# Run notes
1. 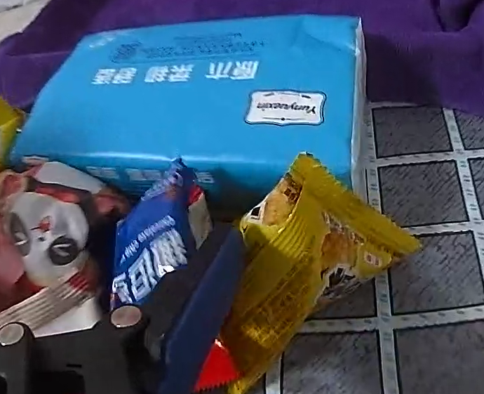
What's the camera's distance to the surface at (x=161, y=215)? about 13 cm
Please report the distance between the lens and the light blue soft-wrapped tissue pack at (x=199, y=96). about 16 cm
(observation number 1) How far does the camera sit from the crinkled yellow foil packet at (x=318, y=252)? about 13 cm
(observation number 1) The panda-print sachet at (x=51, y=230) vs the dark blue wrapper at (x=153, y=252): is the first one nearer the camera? no
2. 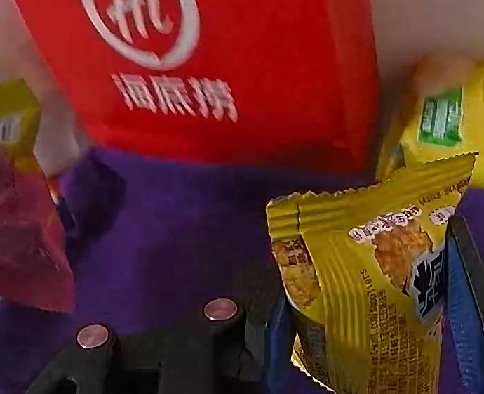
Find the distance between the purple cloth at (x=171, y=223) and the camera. about 31 cm
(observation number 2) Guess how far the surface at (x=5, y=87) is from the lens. about 17 cm
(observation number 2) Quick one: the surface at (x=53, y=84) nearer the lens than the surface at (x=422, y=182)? no
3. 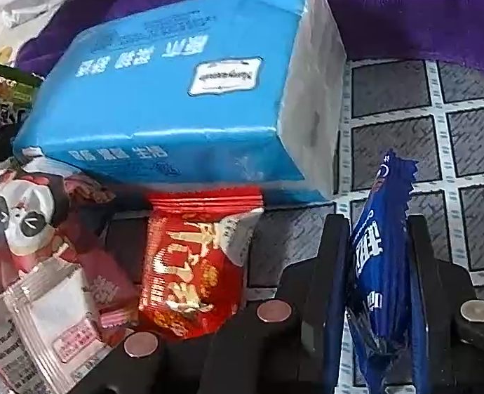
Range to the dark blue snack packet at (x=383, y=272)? about 9 cm
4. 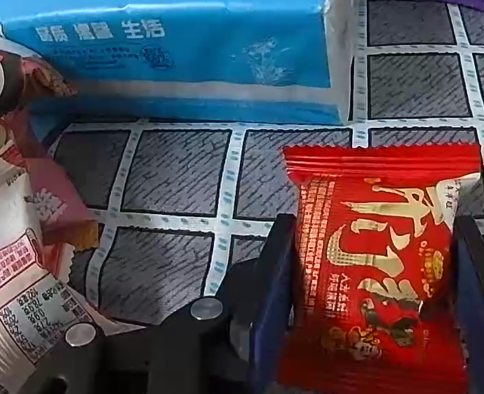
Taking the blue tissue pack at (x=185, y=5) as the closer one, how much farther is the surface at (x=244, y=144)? about 4 cm
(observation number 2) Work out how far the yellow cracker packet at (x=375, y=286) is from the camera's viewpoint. about 9 cm
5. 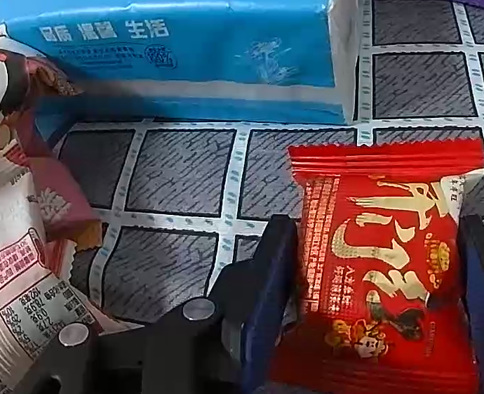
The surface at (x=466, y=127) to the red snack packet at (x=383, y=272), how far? about 7 cm
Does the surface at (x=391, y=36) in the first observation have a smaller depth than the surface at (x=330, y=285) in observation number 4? no
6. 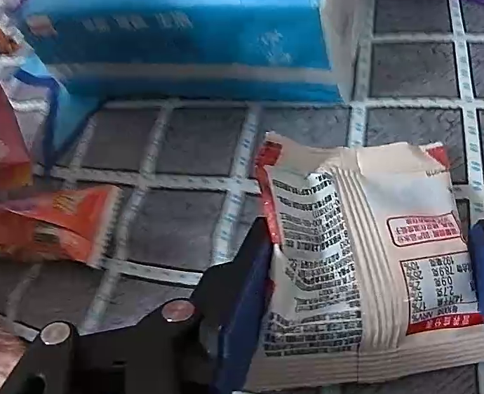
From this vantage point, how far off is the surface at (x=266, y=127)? about 17 cm
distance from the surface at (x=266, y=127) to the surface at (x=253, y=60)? about 3 cm
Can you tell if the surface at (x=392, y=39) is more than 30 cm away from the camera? no
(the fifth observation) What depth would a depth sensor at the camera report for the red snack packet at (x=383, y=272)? about 10 cm
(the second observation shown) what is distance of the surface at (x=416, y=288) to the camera about 9 cm
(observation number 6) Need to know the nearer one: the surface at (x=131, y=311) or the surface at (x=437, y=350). the surface at (x=437, y=350)
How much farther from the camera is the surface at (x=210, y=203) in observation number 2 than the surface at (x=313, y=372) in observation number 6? 20 cm
